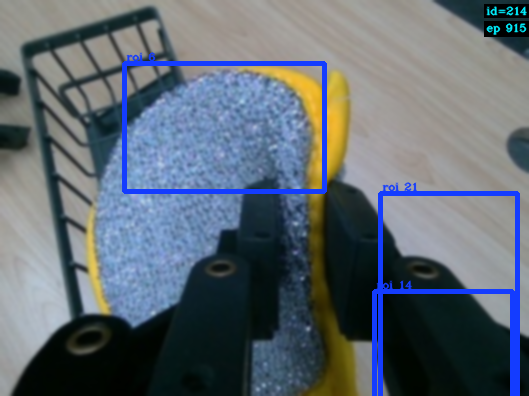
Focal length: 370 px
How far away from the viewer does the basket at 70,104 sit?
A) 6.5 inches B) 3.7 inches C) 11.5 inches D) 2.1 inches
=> C
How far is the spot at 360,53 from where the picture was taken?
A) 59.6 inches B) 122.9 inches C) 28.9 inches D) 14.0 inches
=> D
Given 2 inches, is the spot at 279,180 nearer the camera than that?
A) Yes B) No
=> B
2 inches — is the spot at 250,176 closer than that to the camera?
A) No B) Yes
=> A
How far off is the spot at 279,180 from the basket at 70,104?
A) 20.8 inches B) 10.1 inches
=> B
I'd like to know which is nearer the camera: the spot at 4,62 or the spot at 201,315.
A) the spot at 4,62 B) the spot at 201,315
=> B
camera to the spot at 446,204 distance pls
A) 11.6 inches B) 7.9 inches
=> A
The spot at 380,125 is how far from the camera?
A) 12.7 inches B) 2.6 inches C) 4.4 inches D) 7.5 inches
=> A
